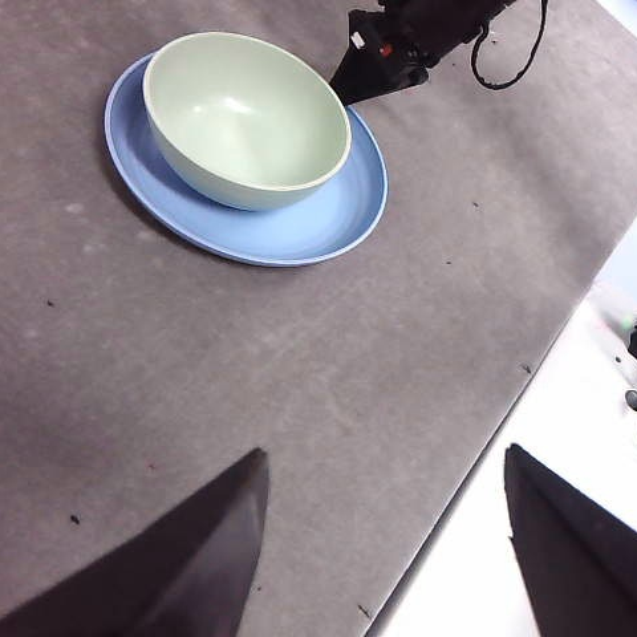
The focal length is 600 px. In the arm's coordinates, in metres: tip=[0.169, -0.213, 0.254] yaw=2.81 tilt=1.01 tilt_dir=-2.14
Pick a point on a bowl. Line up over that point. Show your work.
Bowl: pixel (250, 125)
Where the gripper would land: (223, 631)
Gap right in the image ≈ -0.038 m (measured in the arm's xy plane; from this camera angle, the point appears right of the landing spot)
Gap up in the image ≈ 0.347 m
Image right, in the arm's axes = (cos(yaw), sin(yaw)) = (cos(2.81), sin(2.81)) = (-0.946, 0.326)
Image up, in the arm's axes = (-sin(yaw), cos(yaw)) = (-0.326, -0.946)
Move = gap right × image right + gap up × image up = -0.038 × (-0.946, 0.326) + 0.347 × (-0.326, -0.946) = (-0.077, -0.341) m
New position = tip + move = (0.169, -0.213) + (-0.077, -0.341) = (0.092, -0.554) m
Distance to move = √((-0.077)² + (-0.341)²) = 0.350 m
Lined up before moving (within 0.02 m)? 0.350 ≥ 0.02, so no
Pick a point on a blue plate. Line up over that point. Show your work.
Blue plate: pixel (317, 228)
Where the gripper would land: (223, 631)
Gap right in the image ≈ 0.025 m
Gap up in the image ≈ 0.269 m
Image right, in the arm's axes = (cos(yaw), sin(yaw)) = (cos(2.81), sin(2.81)) = (-0.946, 0.326)
Image up, in the arm's axes = (-sin(yaw), cos(yaw)) = (-0.326, -0.946)
Move = gap right × image right + gap up × image up = 0.025 × (-0.946, 0.326) + 0.269 × (-0.326, -0.946) = (-0.111, -0.246) m
New position = tip + move = (0.169, -0.213) + (-0.111, -0.246) = (0.058, -0.459) m
Distance to move = √((-0.111)² + (-0.246)²) = 0.270 m
Lined up before moving (within 0.02 m)? 0.270 ≥ 0.02, so no
